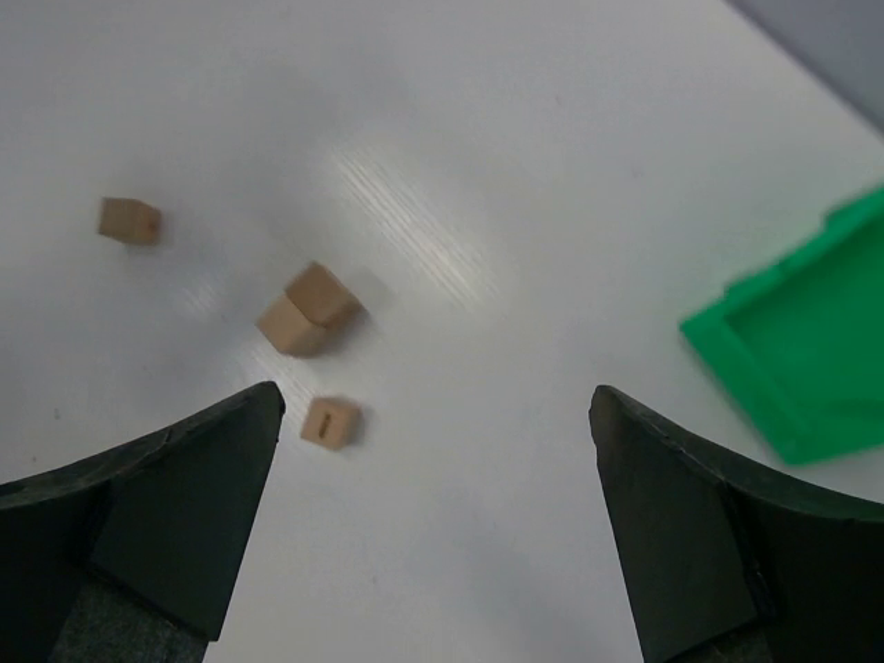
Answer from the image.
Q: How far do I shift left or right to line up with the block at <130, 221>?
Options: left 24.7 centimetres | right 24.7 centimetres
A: left 24.7 centimetres
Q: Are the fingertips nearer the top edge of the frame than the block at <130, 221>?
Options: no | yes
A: no
